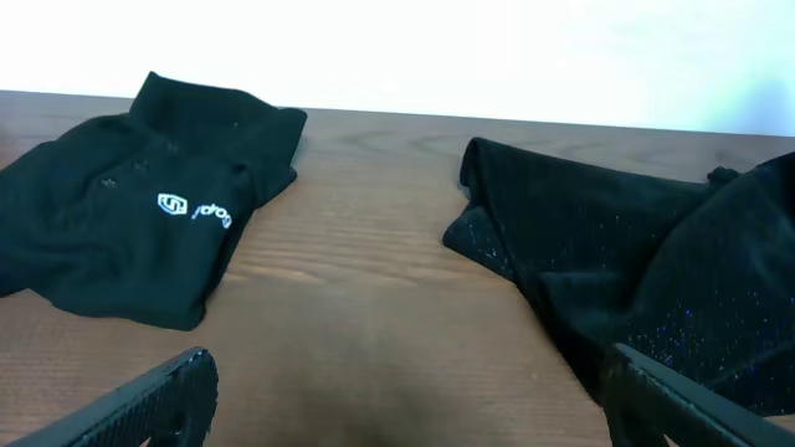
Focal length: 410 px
1. What is the current distance between the fingertips and the black fabric garment @ 131,198?
32.1 centimeters
